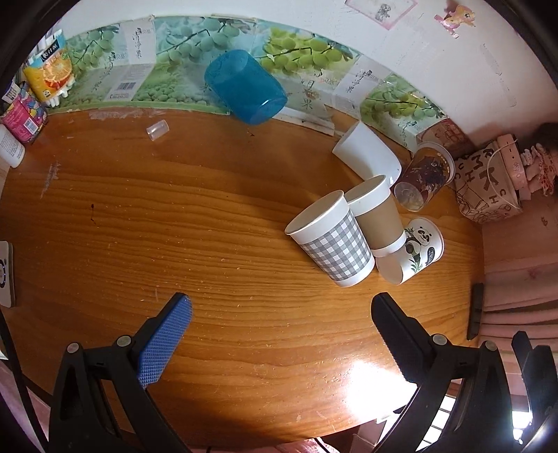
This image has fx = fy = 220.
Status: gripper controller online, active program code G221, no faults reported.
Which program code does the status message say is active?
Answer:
G221
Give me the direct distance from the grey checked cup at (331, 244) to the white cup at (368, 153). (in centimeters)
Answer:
13.5
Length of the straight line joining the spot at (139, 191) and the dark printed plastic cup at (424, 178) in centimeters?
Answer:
37.0
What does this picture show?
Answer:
A robot gripper's dark jaws reach over a wooden table where several different cups lie, most of them grouped together and a blue one apart near the back.
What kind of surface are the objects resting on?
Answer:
They are on a brown wooden tabletop with visible grain.
